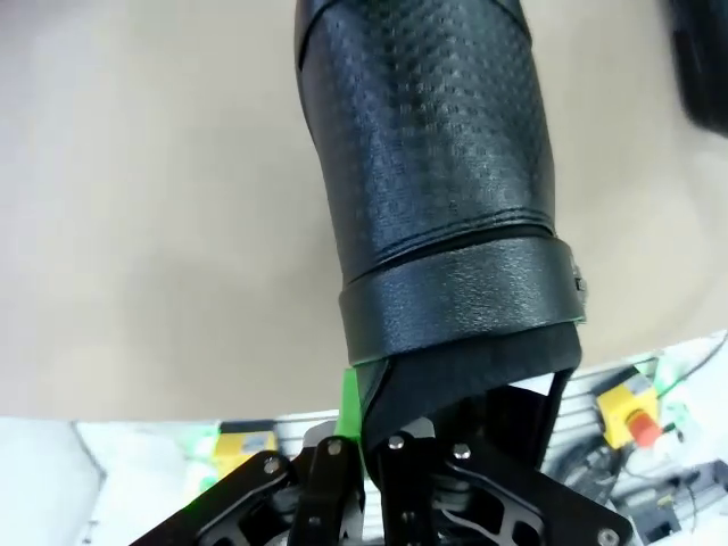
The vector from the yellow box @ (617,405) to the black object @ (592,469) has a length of 0.150 meters.
